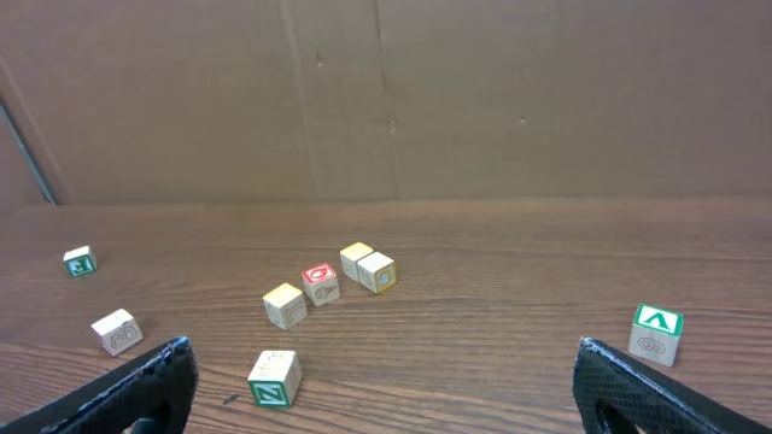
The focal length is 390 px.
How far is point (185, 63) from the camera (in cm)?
65.8
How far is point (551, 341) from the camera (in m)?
0.335
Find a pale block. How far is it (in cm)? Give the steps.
Pixel: (320, 277)
Opposite edges: (315, 268), (328, 301)
Span in the image = √((328 - 315)² + (301 - 268)²) = 35 px
True span ≈ 3.9 cm
Distance = focal length · true span / span in the image = 390 · 3.9 / 35 = 43.5 cm
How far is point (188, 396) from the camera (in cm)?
9.2
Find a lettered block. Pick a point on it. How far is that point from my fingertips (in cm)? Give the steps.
Where the fingertips would meet: pixel (382, 358), depth ≈ 9.5 cm
Lettered block: pixel (118, 332), depth ≈ 38.6 cm
Ahead = object depth - fingertip depth = 38.6 - 9.5 = 29.1 cm
Right of the fingertips ≈ -26.3 cm
Down from the fingertips ≈ 8.2 cm
Distance = √(ahead² + right² + down²) = √(29.1² + (-26.3)² + 8.2²) = 40.1 cm
